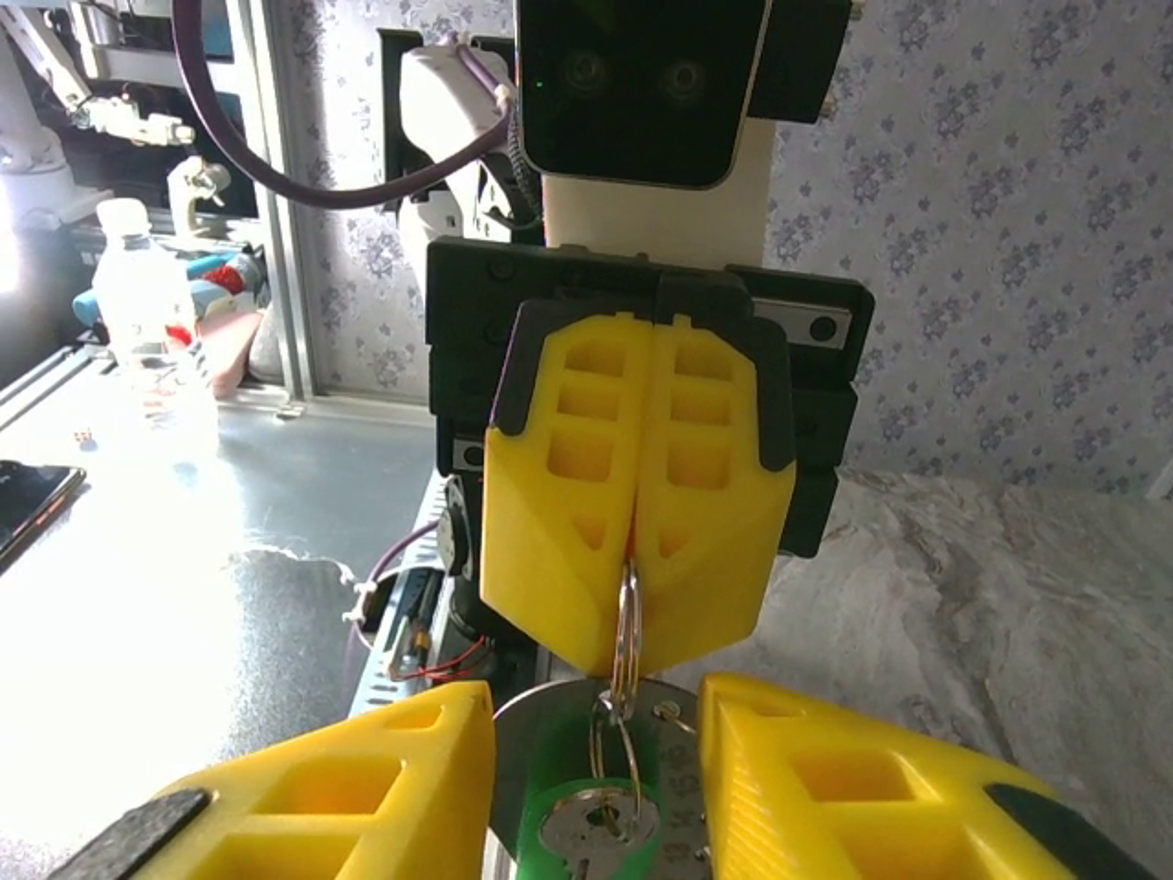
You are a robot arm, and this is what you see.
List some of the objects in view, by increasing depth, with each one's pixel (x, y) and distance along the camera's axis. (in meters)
black smartphone: [657, 92]; 0.133 m
black smartphone: [32, 497]; 0.590 m
clear plastic bottle: [147, 310]; 0.591 m

